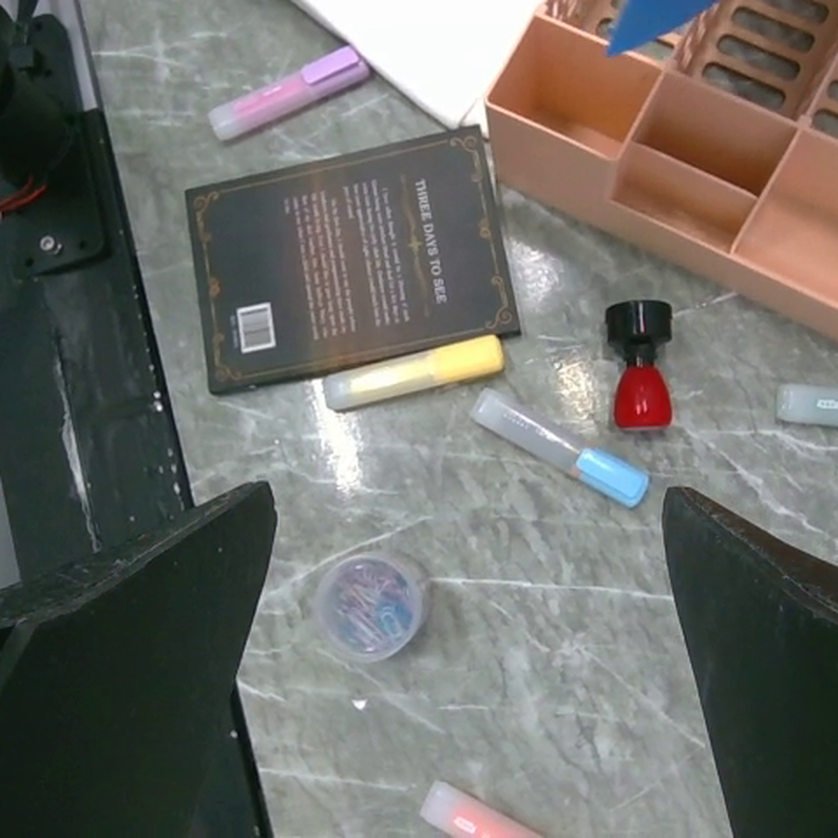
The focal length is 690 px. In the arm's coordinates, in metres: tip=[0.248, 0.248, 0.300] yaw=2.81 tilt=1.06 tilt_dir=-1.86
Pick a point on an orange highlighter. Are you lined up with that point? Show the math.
Orange highlighter: pixel (437, 810)
Where the gripper would land if it went straight down: (516, 526)
Gap right in the picture ≈ -0.047 m
Gap up in the picture ≈ -0.165 m
Picture right, in the arm's axes = (cos(yaw), sin(yaw)) = (cos(2.81), sin(2.81)) = (-0.946, 0.326)
Picture up, in the arm's axes = (-sin(yaw), cos(yaw)) = (-0.326, -0.946)
Move = gap right * picture right + gap up * picture up = -0.047 * (-0.946, 0.326) + (-0.165) * (-0.326, -0.946) = (0.098, 0.141) m
Goal = tip + move = (0.248, 0.248) + (0.098, 0.141) = (0.346, 0.389) m
Length of the move = sqrt(0.098^2 + 0.141^2) = 0.172 m
Lined up (within 0.02 m)? 0.172 >= 0.02, so no
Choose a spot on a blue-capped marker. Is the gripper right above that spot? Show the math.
Blue-capped marker: pixel (500, 414)
Where the gripper would land if it went straight down: (516, 526)
Gap right in the picture ≈ -0.009 m
Gap up in the picture ≈ 0.070 m
Picture right, in the arm's axes = (cos(yaw), sin(yaw)) = (cos(2.81), sin(2.81)) = (-0.946, 0.326)
Picture up, in the arm's axes = (-sin(yaw), cos(yaw)) = (-0.326, -0.946)
Move = gap right * picture right + gap up * picture up = -0.009 * (-0.946, 0.326) + 0.070 * (-0.326, -0.946) = (-0.014, -0.069) m
Goal = tip + move = (0.248, 0.248) + (-0.014, -0.069) = (0.234, 0.179) m
Length of the move = sqrt((-0.014)^2 + (-0.069)^2) = 0.070 m
Lined up (within 0.02 m)? 0.070 >= 0.02, so no
